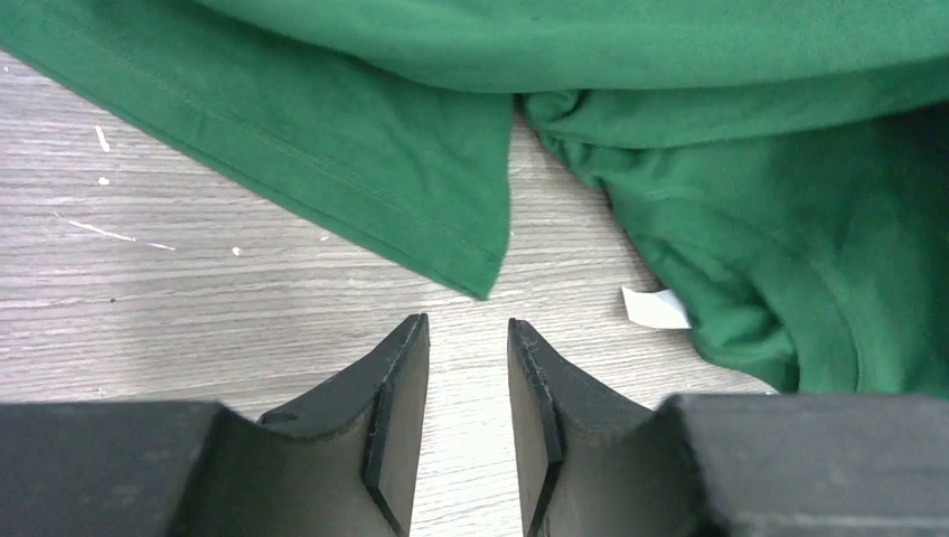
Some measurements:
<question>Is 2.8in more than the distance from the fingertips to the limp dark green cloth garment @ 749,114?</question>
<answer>No</answer>
